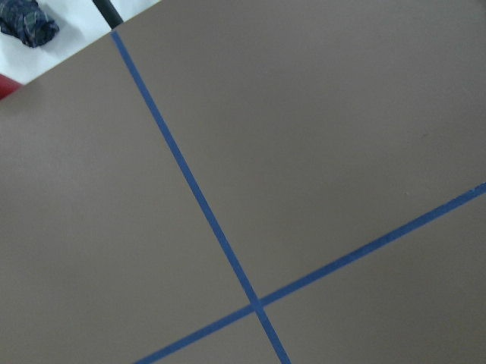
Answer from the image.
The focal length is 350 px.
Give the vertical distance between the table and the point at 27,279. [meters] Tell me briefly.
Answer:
Its height is 0.000 m.
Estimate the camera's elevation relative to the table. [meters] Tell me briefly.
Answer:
The camera is at 0.410 m.
